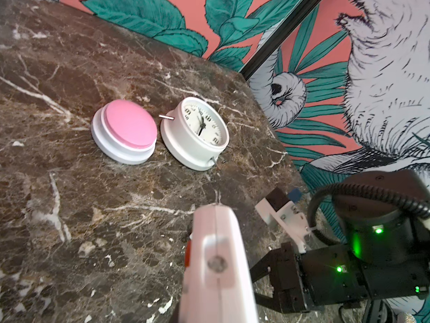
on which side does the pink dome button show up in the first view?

left

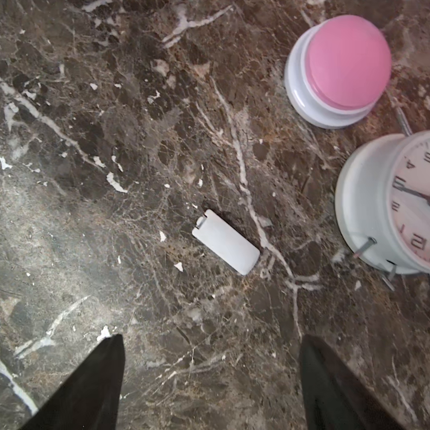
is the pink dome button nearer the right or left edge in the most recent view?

right

